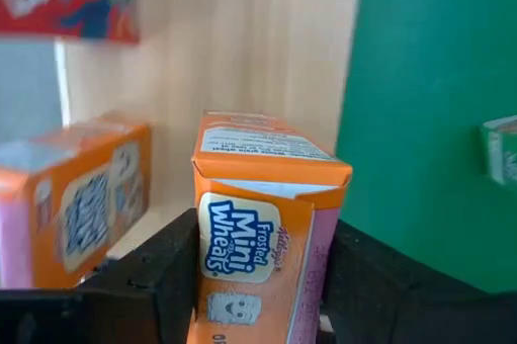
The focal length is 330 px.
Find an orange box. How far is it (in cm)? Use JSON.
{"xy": [270, 180], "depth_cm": 7.8}
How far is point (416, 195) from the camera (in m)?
0.259
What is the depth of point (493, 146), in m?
0.221
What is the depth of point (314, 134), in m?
0.218
